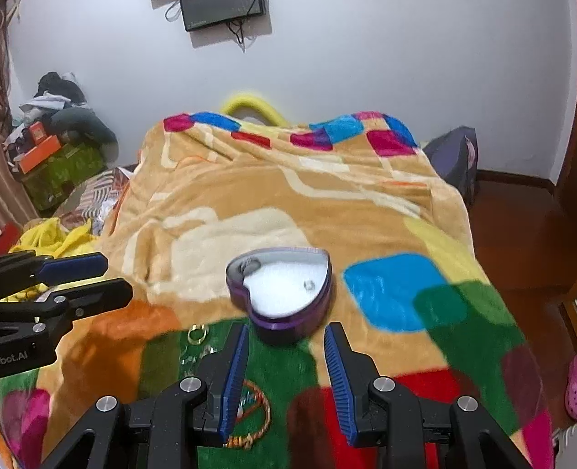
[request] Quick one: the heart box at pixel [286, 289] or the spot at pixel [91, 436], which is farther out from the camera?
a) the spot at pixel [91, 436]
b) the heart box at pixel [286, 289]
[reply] b
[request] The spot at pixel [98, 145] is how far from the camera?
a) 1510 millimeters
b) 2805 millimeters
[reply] a
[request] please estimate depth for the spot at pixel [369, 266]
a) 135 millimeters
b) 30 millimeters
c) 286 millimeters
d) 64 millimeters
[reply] c
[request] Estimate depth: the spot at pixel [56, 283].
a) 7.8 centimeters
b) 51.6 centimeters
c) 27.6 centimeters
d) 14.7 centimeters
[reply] d
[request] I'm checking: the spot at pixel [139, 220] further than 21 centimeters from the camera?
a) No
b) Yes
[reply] b
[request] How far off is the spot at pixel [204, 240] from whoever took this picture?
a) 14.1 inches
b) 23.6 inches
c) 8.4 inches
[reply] a
